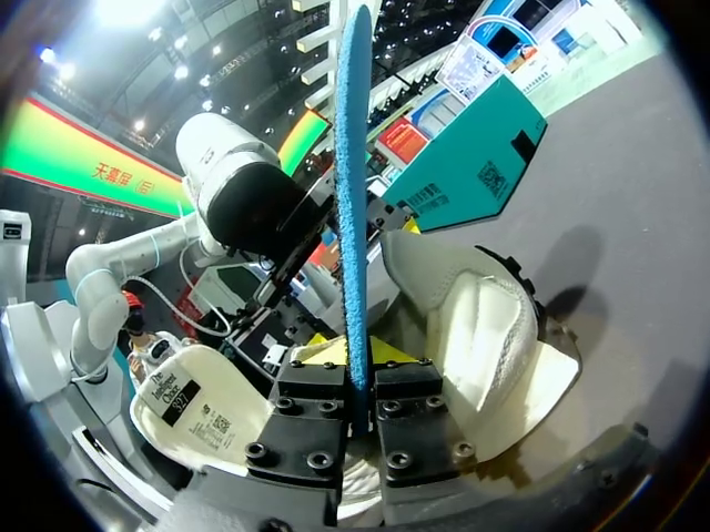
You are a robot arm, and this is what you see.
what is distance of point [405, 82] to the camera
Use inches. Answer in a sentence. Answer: Seen from the camera, point [405, 82] lies at a depth of 267.0 inches.
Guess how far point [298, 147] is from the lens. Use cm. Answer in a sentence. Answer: Point [298, 147] is at a depth of 704.2 centimeters.
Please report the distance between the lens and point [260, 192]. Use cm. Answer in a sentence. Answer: The distance between the lens and point [260, 192] is 14.2 centimeters.
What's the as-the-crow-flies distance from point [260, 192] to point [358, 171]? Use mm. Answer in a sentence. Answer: A string stretched from point [260, 192] to point [358, 171] would measure 99 millimeters.
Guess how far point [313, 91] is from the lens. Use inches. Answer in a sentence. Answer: The distance between the lens and point [313, 91] is 253.1 inches.
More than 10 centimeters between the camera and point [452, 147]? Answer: Yes.
